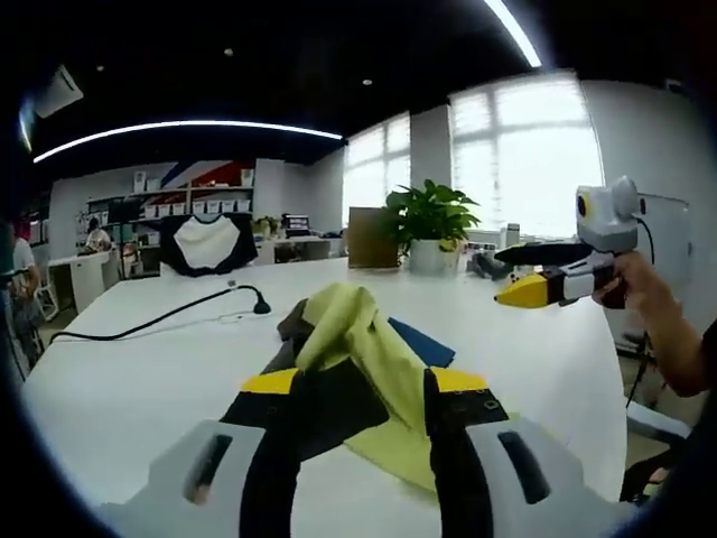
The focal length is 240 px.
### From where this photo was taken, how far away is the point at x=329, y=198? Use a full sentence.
From where the picture was taken, the point at x=329, y=198 is about 4718 mm away.

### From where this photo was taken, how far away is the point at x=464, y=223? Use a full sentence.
From where the picture was taken, the point at x=464, y=223 is about 848 mm away.

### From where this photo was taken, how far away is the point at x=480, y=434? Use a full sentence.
From where the picture was taken, the point at x=480, y=434 is about 55 mm away.

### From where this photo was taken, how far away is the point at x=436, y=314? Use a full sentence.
From where the picture was taken, the point at x=436, y=314 is about 458 mm away.

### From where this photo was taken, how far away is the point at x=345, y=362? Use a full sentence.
From where the picture was taken, the point at x=345, y=362 is about 251 mm away.

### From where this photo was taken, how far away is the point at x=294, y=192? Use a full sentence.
From where the picture was taken, the point at x=294, y=192 is about 5088 mm away.

